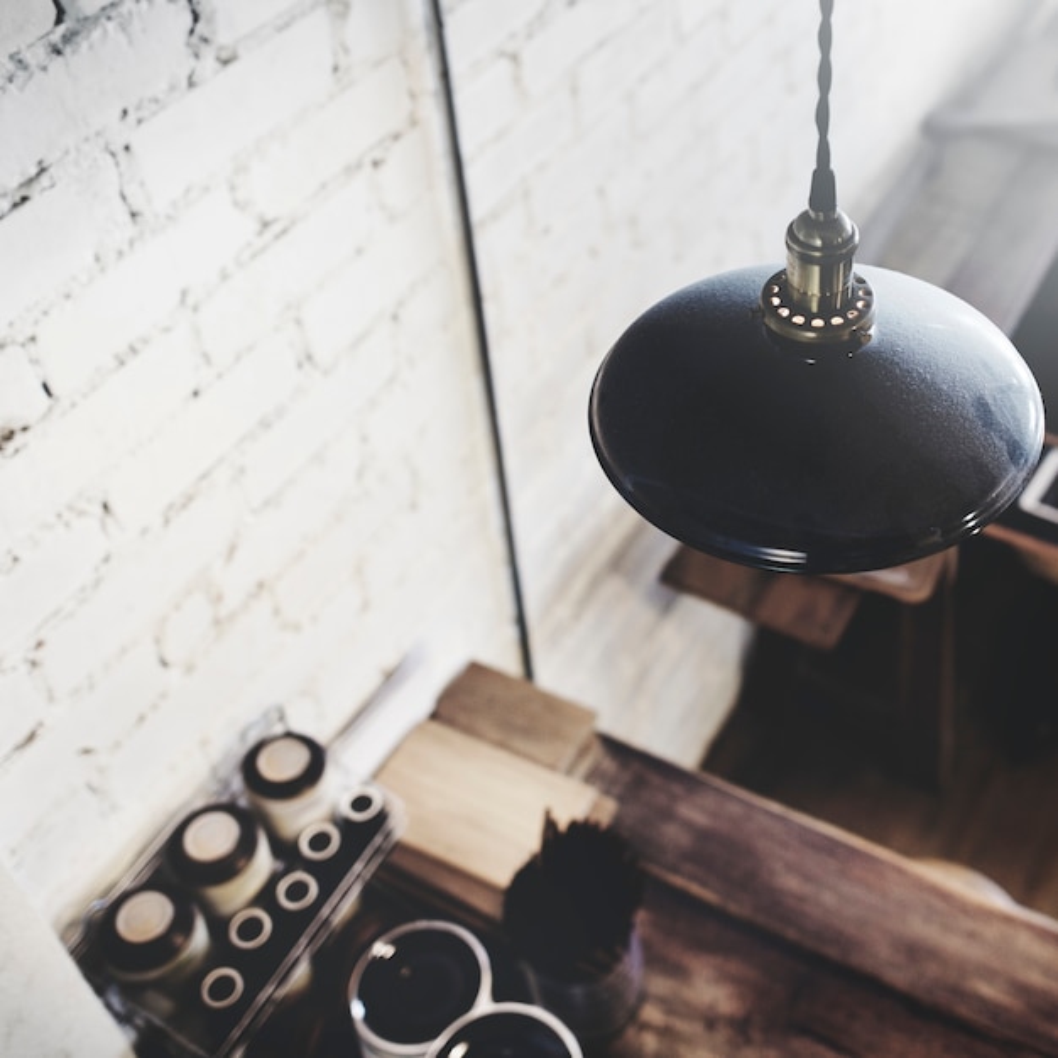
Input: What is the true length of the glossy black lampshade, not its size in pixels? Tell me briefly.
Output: Best guess, 0.25 m.
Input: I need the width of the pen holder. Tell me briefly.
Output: 0.10 m
